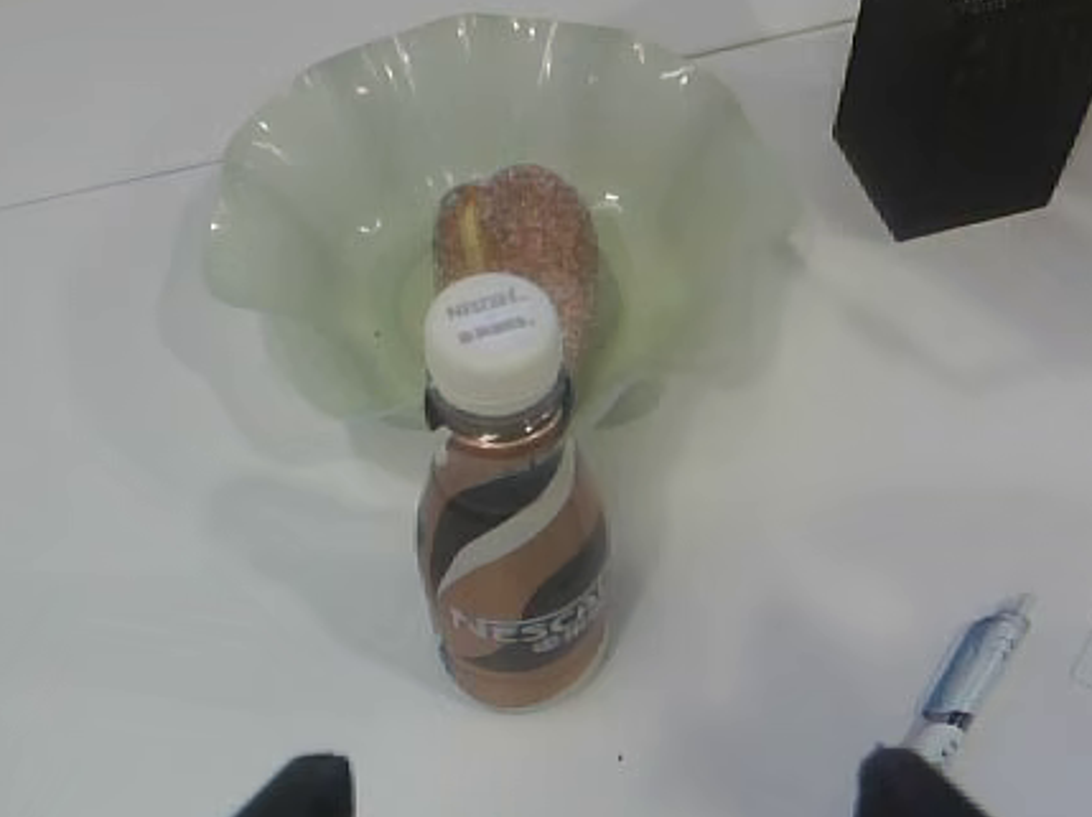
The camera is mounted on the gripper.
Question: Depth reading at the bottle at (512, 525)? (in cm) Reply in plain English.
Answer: In this image, the depth of the bottle at (512, 525) is roughly 32.5 cm.

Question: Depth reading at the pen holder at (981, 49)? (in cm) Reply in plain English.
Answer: In this image, the depth of the pen holder at (981, 49) is roughly 44.8 cm.

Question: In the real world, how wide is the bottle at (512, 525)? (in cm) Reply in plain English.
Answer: The breadth of the bottle at (512, 525) is about 4.7 cm.

